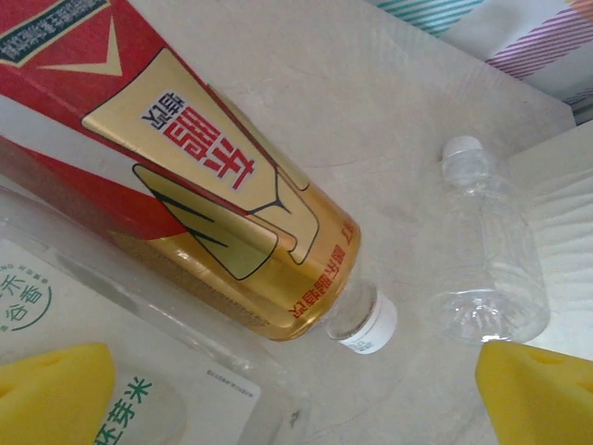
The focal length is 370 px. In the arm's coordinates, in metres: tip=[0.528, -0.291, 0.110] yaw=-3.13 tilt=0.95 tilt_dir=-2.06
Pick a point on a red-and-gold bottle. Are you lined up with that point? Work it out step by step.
Red-and-gold bottle: pixel (232, 204)
Where the gripper would land if it went straight down: (241, 360)
Error right in the image ≈ -0.011 m
Error up in the image ≈ 0.047 m
Image right, in the arm's axes = (cos(yaw), sin(yaw)) = (cos(-3.13), sin(-3.13)) = (-1.000, -0.012)
Image up, in the arm's axes = (-sin(yaw), cos(yaw)) = (0.012, -1.000)
Move = error right * image right + error up * image up = -0.011 * (-1.000, -0.012) + 0.047 * (0.012, -1.000) = (0.012, -0.047) m
Goal = tip + move = (0.528, -0.291) + (0.012, -0.047) = (0.540, -0.338) m
Distance to move = sqrt(0.012^2 + (-0.047)^2) = 0.049 m
Lined up (within 0.02 m)? 0.049 >= 0.02, so no
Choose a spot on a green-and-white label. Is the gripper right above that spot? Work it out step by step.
Green-and-white label: pixel (130, 371)
Where the gripper would land if it went straight down: (241, 360)
Error right in the image ≈ -0.033 m
Error up in the image ≈ -0.003 m
Image right, in the arm's axes = (cos(yaw), sin(yaw)) = (cos(-3.13), sin(-3.13)) = (-1.000, -0.012)
Image up, in the arm's axes = (-sin(yaw), cos(yaw)) = (0.012, -1.000)
Move = error right * image right + error up * image up = -0.033 * (-1.000, -0.012) + (-0.003) * (0.012, -1.000) = (0.033, 0.003) m
Goal = tip + move = (0.528, -0.291) + (0.033, 0.003) = (0.561, -0.288) m
Distance to move = sqrt(0.033^2 + 0.003^2) = 0.033 m
Lined up (within 0.02 m)? 0.033 >= 0.02, so no
